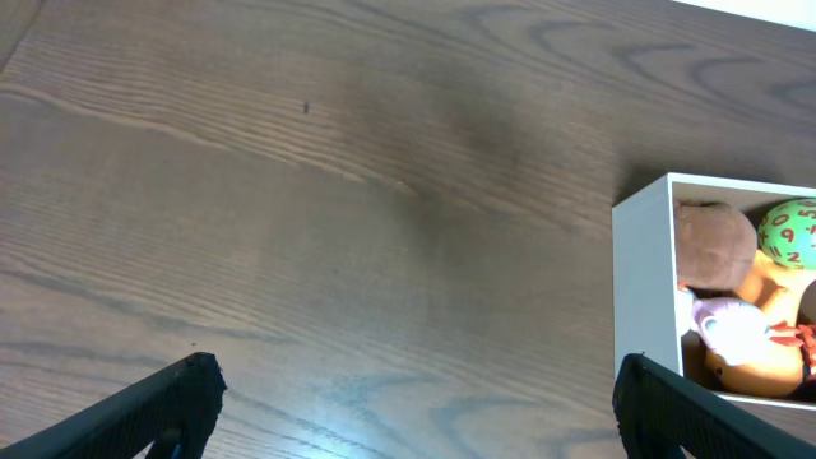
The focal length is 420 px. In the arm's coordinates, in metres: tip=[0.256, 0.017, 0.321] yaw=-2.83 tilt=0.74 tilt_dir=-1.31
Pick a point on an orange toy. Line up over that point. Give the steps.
Orange toy: at (769, 376)
Spot straight below the gripper: (392, 356)
Error right in the image ~ 0.334 m
Error up in the image ~ -0.014 m
Image right, in the arm's axes = (cos(yaw), sin(yaw)) = (cos(-2.83), sin(-2.83)) = (-0.952, -0.307)
Image up, in the arm's axes = (-sin(yaw), cos(yaw)) = (0.307, -0.952)
Move = error right * image right + error up * image up = 0.334 * (-0.952, -0.307) + (-0.014) * (0.307, -0.952) = (-0.322, -0.089) m
New position = tip + move = (0.256, 0.017) + (-0.322, -0.089) = (-0.066, -0.072) m
Length of the move = sqrt((-0.322)**2 + (-0.089)**2) = 0.334 m
Lined up to begin with (within 0.02 m)? 0.334 >= 0.02, so no
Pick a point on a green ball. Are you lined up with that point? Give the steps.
Green ball: at (786, 231)
Spot straight below the gripper: (392, 356)
Error right in the image ~ 0.348 m
Error up in the image ~ 0.111 m
Image right, in the arm's axes = (cos(yaw), sin(yaw)) = (cos(-2.83), sin(-2.83)) = (-0.952, -0.307)
Image up, in the arm's axes = (-sin(yaw), cos(yaw)) = (0.307, -0.952)
Move = error right * image right + error up * image up = 0.348 * (-0.952, -0.307) + 0.111 * (0.307, -0.952) = (-0.297, -0.213) m
New position = tip + move = (0.256, 0.017) + (-0.297, -0.213) = (-0.041, -0.196) m
Length of the move = sqrt((-0.297)**2 + (-0.213)**2) = 0.365 m
Lined up (within 0.02 m)? 0.365 >= 0.02, so no
